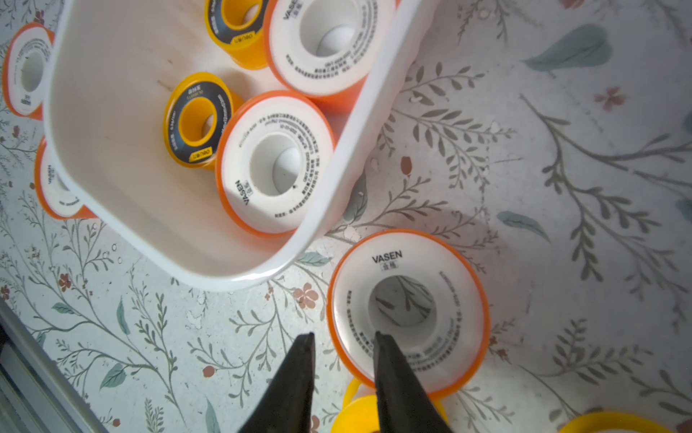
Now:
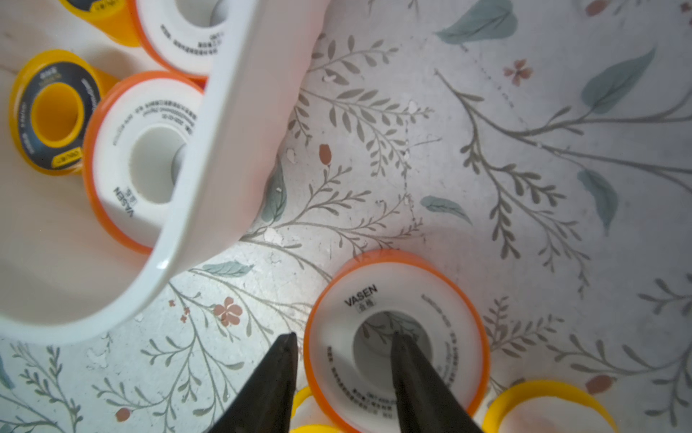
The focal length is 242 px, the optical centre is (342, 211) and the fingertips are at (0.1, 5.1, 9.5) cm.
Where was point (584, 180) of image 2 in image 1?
[683, 209]
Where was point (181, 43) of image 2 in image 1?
[301, 69]
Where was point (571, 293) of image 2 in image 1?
[662, 325]
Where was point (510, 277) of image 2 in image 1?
[590, 300]
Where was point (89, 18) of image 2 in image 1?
[228, 49]
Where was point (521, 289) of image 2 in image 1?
[603, 313]
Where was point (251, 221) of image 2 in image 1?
[336, 219]
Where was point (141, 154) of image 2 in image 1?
[258, 155]
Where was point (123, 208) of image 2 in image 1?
[241, 197]
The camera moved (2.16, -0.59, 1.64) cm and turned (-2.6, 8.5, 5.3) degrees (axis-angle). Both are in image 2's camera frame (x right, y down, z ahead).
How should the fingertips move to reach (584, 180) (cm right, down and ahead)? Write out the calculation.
Match in image 1: (683, 209)
Lens distortion: small
Without the rotation = (683, 209) rotated by (2.6, -8.5, -5.3) degrees = (593, 174)
Disparity in x = 593 − 584 = 9 px, too small to triangulate
Estimated depth ≈ 10.6 cm
Right of the camera = (x − centre x) × depth / focal length = (584 − 342) × 10.6 / 242 = 10.6 cm
Down from the camera = (y − centre y) × depth / focal length = (180 − 211) × 10.6 / 242 = -1.4 cm
Offset = (right, down, depth) − fingertips = (10.6, -1.4, 10.6) − (0.1, 5.1, 9.5) = (10.5, -6.5, 1.1) cm
Between the fingers? no
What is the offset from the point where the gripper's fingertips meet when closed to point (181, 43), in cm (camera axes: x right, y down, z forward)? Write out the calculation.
Match in image 1: (301, 69)
Lens distortion: small
Without the rotation = (301, 69) rotated by (2.6, -8.5, -5.3) degrees = (246, 54)
Disparity in x = 246 − 181 = 65 px
Pixels from centre = 246 − 342 = -96 px
Depth = (focal length × move right − pixels from centre × move ahead) / disparity = (242 × 2.16 − (-96) × 1.64) / 65 = (522.72 − (-157.44)) / 65 = 680.16 / 65 = 10.5 cm
Right of the camera ≈ -7.0 cm
Down from the camera ≈ -6.8 cm
Offset = (right, down, depth) − fingertips = (-7.0, -6.8, 10.5) − (0.1, 5.1, 9.5) = (-7.1, -11.9, 1.0) cm
Between the fingers? no
